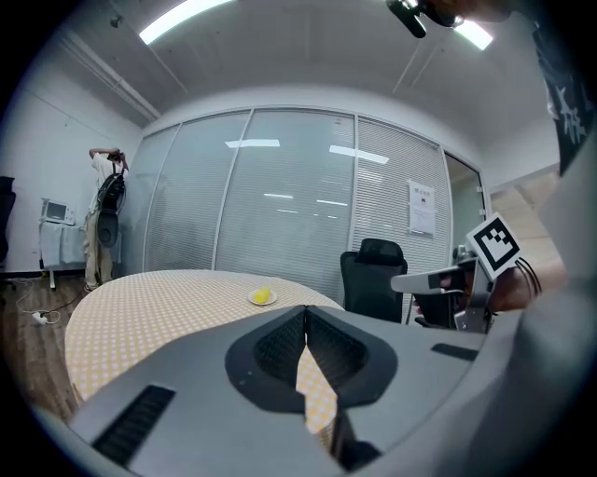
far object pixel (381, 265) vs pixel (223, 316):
pixel (381, 265)
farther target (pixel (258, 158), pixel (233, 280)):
pixel (258, 158)
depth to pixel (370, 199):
1066 mm
